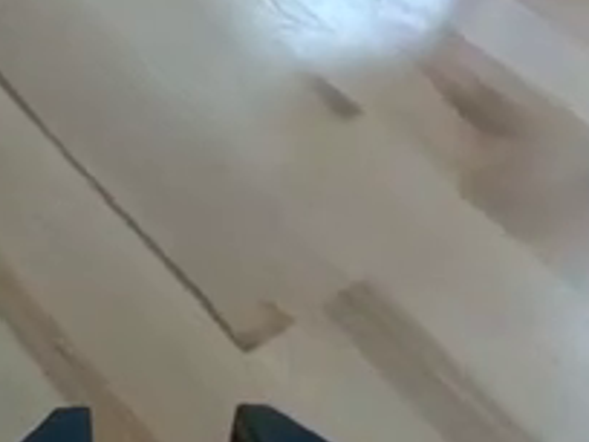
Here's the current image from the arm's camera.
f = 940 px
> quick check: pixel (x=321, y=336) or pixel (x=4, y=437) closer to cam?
pixel (x=4, y=437)
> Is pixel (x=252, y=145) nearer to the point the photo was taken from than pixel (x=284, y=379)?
no
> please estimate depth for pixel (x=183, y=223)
0.250 meters
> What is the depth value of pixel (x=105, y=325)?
0.223 meters
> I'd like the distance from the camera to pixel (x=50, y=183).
0.248 meters
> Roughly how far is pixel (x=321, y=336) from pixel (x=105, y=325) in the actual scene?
0.054 meters
